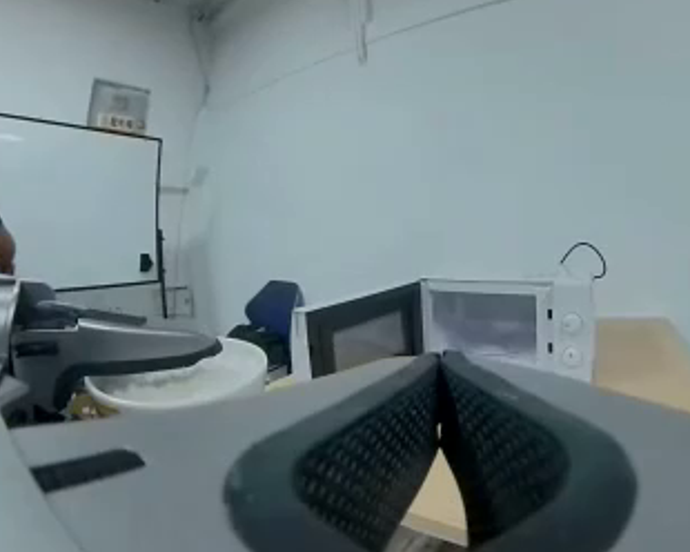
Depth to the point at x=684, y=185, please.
~71.0 cm

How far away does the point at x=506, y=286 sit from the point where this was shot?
~68.9 cm

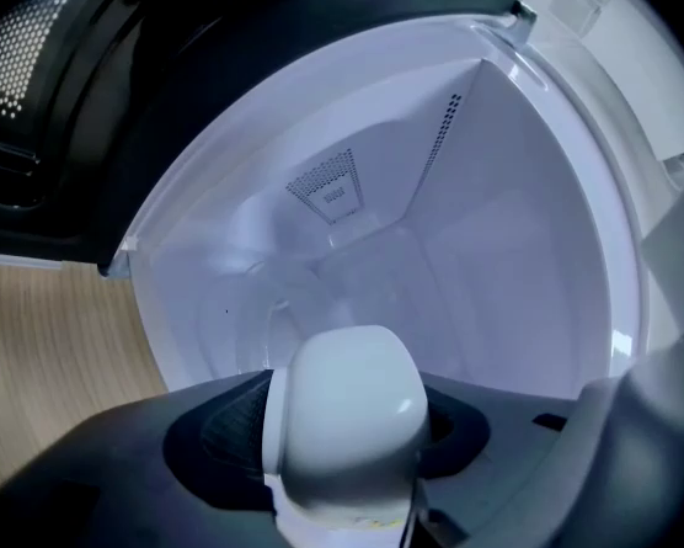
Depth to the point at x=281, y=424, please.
~6.1 cm

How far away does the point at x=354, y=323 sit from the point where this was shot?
~30.3 cm

